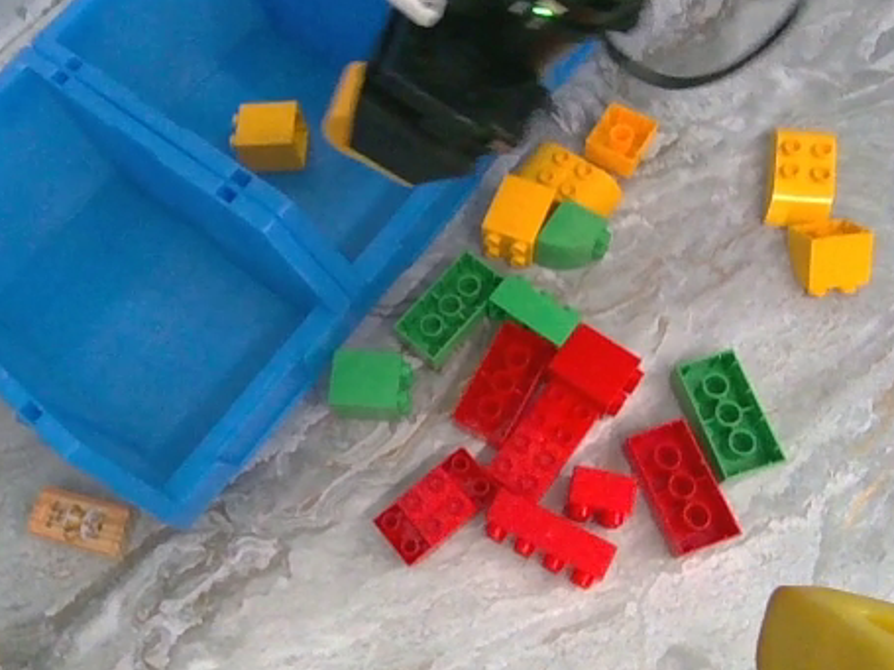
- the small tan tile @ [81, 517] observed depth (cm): 44.6
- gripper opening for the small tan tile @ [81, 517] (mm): 29
